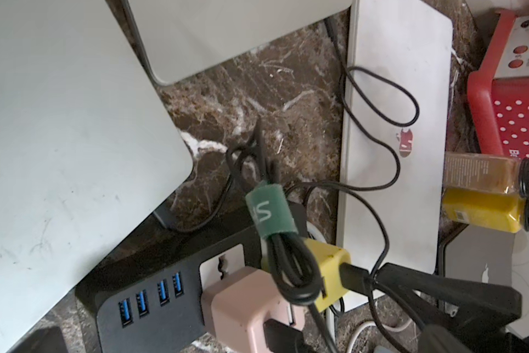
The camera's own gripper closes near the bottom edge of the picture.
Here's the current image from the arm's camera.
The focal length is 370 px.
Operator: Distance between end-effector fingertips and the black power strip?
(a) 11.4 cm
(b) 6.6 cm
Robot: a
